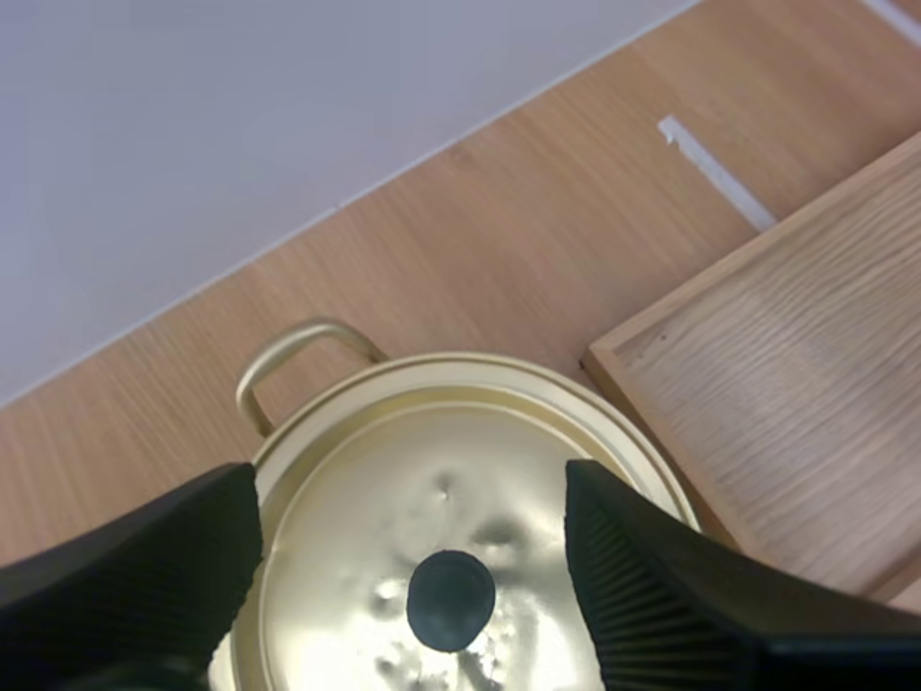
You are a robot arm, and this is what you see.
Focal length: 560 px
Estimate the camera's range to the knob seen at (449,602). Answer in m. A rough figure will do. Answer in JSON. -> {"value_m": 0.16}
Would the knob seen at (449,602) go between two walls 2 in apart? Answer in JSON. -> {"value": true}
